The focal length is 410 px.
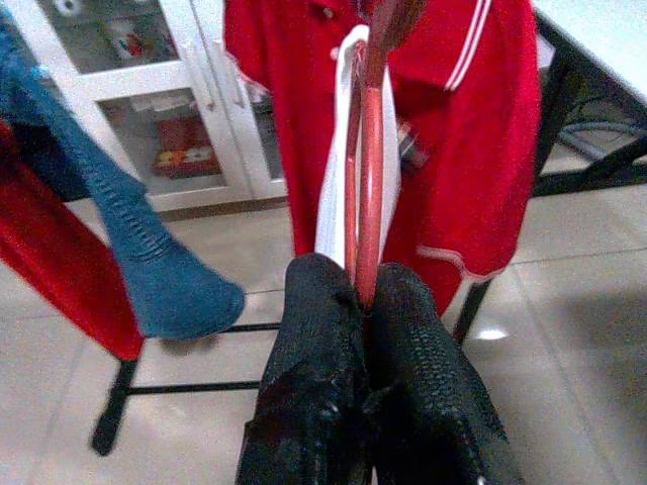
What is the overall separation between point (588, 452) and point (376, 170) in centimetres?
90.2

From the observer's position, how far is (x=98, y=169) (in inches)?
13.48

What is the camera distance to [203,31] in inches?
33.24

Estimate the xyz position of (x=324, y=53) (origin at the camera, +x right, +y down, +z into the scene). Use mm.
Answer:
(0, -178, 394)

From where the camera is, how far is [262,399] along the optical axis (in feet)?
0.203

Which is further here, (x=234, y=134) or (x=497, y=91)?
(x=234, y=134)

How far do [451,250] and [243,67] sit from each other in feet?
1.036

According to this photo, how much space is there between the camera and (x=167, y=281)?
40.0cm

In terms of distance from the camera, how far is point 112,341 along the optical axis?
608mm

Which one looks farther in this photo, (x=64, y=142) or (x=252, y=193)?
(x=252, y=193)

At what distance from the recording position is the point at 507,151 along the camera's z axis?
1.013 feet

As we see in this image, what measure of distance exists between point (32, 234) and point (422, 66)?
462 mm

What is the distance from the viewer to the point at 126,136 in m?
1.048

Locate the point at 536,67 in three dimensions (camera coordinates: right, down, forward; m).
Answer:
(0.144, -0.116, 0.278)

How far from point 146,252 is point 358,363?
1.188 feet

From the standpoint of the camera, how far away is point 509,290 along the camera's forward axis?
95.7 centimetres

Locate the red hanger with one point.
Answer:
[370,172]

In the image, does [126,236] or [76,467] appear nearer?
[126,236]
